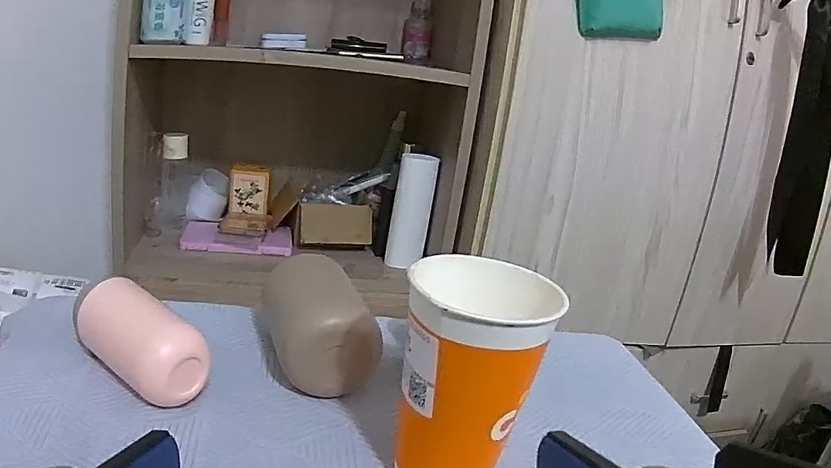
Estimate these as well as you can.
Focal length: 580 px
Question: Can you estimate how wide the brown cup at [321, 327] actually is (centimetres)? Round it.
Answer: Around 7 centimetres.

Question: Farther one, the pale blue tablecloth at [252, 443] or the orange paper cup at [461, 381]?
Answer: The pale blue tablecloth.

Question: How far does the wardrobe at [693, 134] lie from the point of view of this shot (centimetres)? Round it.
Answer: Around 73 centimetres.

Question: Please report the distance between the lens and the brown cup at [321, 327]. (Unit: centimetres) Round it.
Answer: Around 39 centimetres.

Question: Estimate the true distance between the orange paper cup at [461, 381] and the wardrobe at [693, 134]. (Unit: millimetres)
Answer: Around 698 millimetres.

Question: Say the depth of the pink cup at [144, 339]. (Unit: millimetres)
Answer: Around 358 millimetres.

